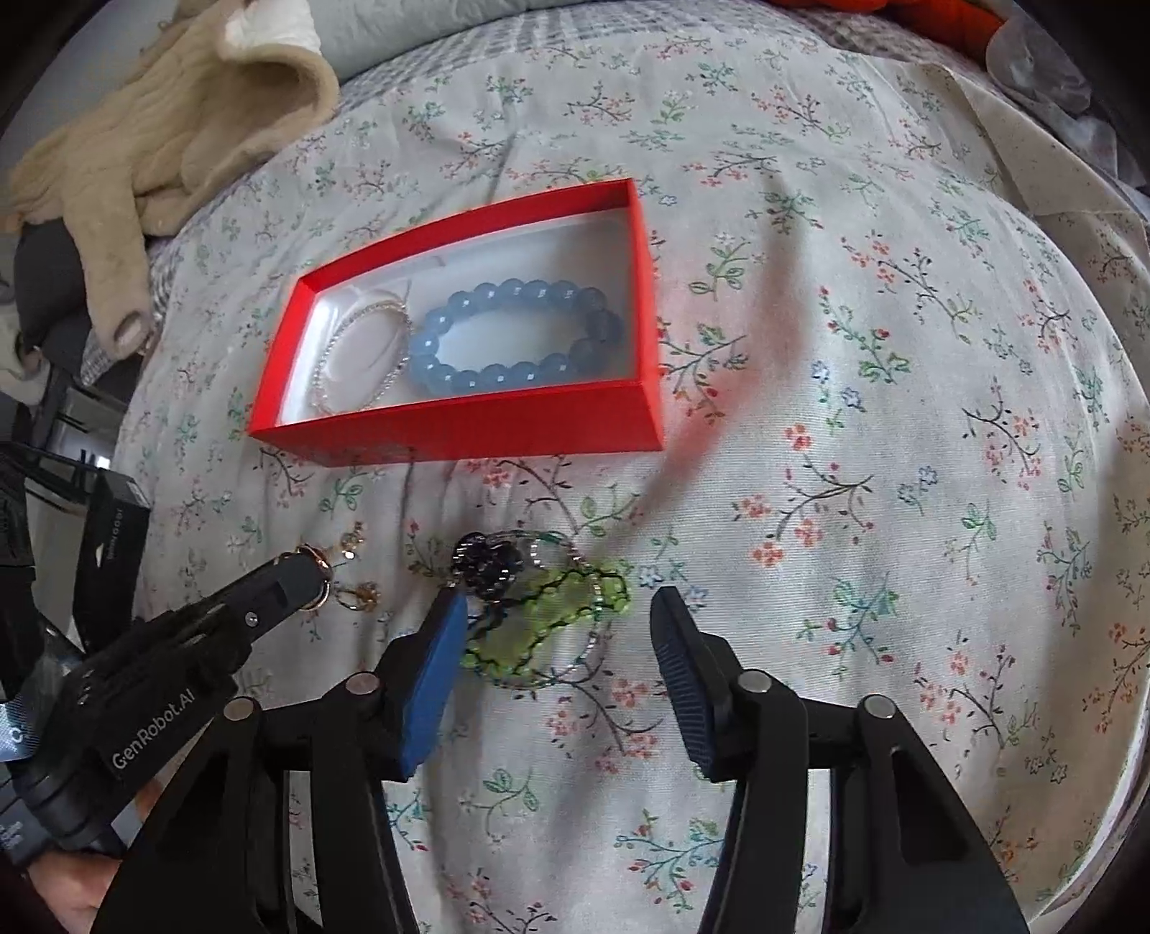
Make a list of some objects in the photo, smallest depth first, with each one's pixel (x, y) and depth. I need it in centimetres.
1. red box: [617, 415]; 13.9 cm
2. blue bead bracelet: [589, 356]; 14.0 cm

